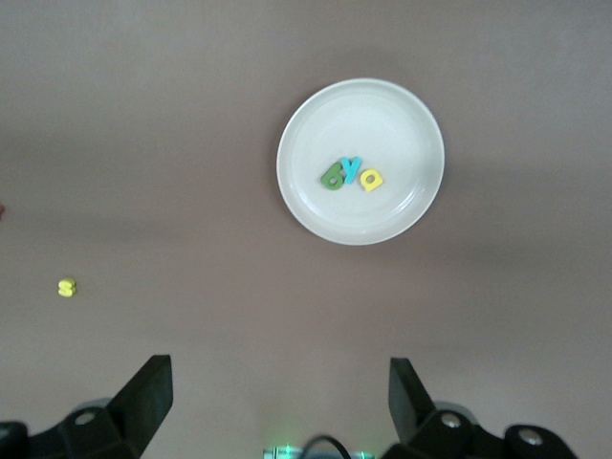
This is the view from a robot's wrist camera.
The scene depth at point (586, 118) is 43.6 centimetres.
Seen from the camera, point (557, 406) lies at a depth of 59.0 centimetres.
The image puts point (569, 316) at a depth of 53.0 centimetres.
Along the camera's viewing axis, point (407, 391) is 12.0 centimetres out.
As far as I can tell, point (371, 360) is 56.8 centimetres from the camera.
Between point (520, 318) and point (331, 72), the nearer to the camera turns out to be point (331, 72).
